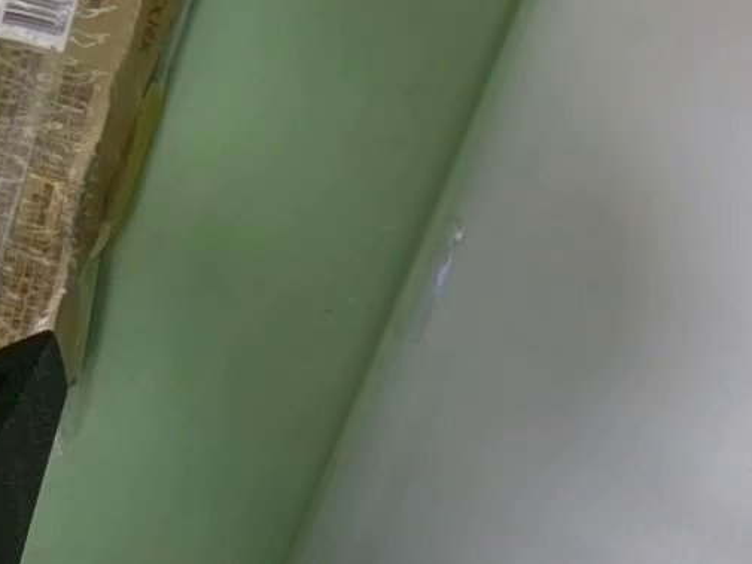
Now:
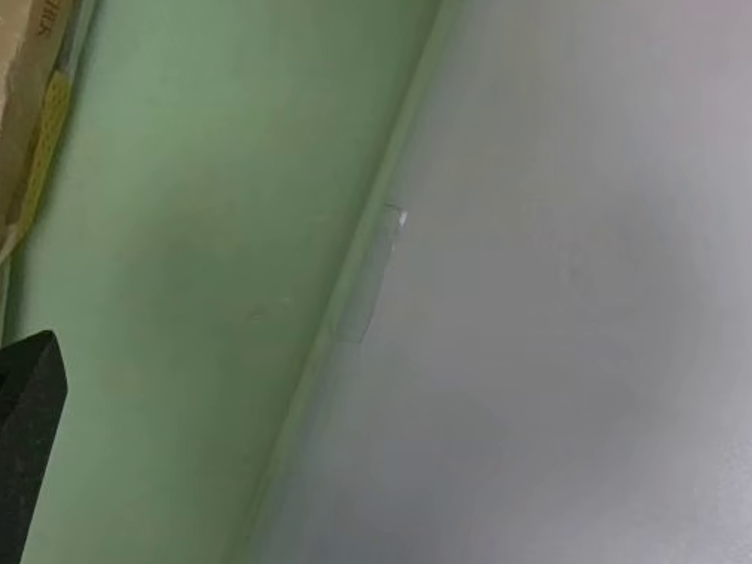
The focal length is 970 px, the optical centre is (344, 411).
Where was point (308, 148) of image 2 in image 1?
[377, 162]
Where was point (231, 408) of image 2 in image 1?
[298, 398]
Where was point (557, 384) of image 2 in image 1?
[600, 385]
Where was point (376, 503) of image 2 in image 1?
[429, 490]
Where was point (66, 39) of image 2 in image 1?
[161, 54]
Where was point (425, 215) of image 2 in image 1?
[483, 227]
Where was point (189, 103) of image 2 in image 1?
[268, 117]
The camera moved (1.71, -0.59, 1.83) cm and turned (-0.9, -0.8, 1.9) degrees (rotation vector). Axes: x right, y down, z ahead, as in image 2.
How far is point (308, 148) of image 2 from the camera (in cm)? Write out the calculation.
Same point in image 1: (377, 162)
Lens distortion: small
Without the rotation = (377, 162) rotated by (0.9, 0.8, -1.9) degrees = (382, 144)
Disparity in x = 382 - 308 = 74 px
Pixels from centre = 382 - 344 = 38 px
Depth = (focal length * move right - pixels from centre * move ahead) / disparity = (970 * 1.71 - 38 * 1.83) / 74 = (1658.7 - 69.54) / 74 = 1589.16 / 74 = 21.5 cm
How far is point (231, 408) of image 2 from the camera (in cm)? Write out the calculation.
Same point in image 1: (298, 398)
Lens distortion: small
Without the rotation = (298, 398) rotated by (0.9, 0.8, -1.9) degrees = (311, 384)
Disparity in x = 311 - 231 = 80 px
Pixels from centre = 311 - 344 = -33 px
Depth = (focal length * move right - pixels from centre * move ahead) / disparity = (970 * 1.71 - (-33) * 1.83) / 80 = (1658.7 - (-60.39)) / 80 = 1719.09 / 80 = 21.5 cm
